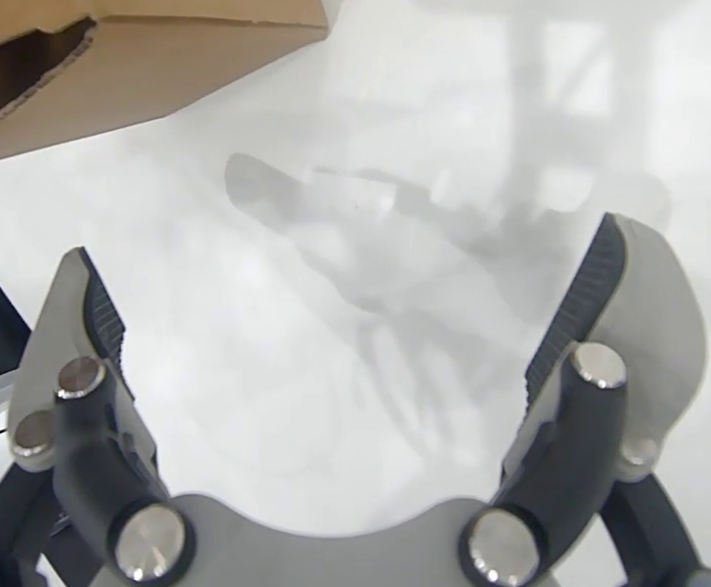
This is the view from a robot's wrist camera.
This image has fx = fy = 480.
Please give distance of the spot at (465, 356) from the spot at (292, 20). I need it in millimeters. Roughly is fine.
112 millimeters
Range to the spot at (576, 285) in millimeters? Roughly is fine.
94 millimeters
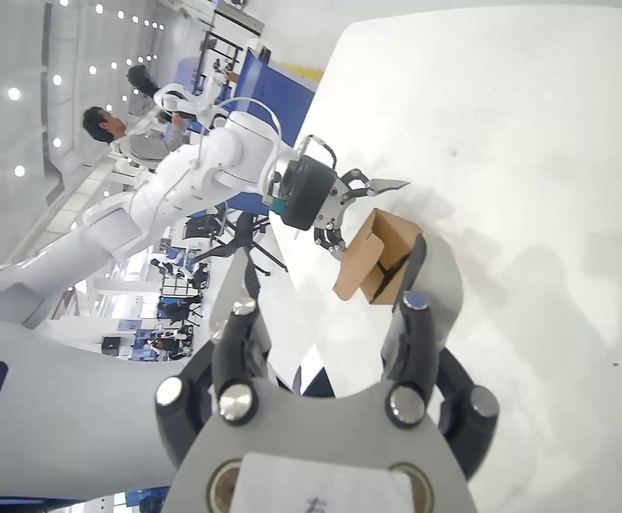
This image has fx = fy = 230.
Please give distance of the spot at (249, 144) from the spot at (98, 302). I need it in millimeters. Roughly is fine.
6436 millimeters
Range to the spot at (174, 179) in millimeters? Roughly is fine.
328 millimeters
